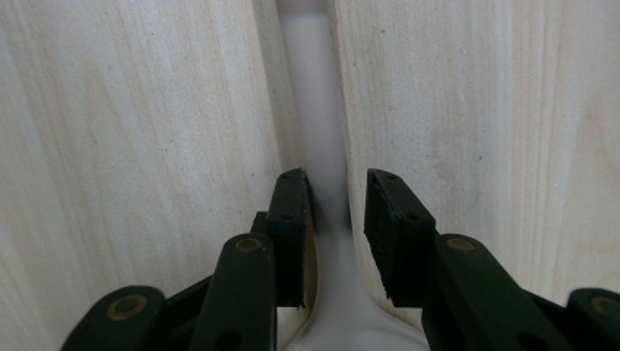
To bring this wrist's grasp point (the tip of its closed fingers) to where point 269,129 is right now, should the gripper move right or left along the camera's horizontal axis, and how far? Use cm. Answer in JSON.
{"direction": "left", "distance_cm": 2.3}

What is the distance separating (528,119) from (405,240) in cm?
8.5

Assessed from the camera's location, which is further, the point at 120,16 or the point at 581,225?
the point at 581,225

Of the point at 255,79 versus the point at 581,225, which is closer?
the point at 255,79

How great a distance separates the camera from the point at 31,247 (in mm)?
112

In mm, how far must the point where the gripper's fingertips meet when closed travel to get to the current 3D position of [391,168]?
24

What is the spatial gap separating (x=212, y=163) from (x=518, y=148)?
115 millimetres

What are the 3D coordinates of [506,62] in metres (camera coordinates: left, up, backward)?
(-0.071, 0.041, -0.114)

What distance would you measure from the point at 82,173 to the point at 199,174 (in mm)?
39

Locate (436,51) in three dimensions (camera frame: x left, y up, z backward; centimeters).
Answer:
(-4.5, 4.3, -11.1)

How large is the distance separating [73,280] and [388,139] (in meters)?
0.126

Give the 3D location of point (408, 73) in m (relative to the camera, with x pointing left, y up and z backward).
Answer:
(-0.035, 0.036, -0.112)

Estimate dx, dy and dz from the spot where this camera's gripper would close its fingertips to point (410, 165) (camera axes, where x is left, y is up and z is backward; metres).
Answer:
(-0.029, 0.010, -0.007)

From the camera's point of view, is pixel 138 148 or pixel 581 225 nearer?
pixel 138 148

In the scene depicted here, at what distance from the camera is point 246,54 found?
0.345 feet

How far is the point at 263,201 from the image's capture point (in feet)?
0.380

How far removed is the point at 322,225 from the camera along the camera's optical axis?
10.0cm

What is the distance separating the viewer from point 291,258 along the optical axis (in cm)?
7.3

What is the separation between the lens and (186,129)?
0.108 m

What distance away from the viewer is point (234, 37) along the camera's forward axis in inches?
4.08

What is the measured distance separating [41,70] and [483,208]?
0.163 metres

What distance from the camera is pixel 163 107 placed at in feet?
0.348

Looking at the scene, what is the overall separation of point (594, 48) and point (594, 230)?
0.073 meters

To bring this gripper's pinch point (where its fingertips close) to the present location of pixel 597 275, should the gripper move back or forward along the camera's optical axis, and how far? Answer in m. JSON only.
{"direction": "forward", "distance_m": 0.026}

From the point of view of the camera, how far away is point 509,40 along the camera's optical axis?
113 mm
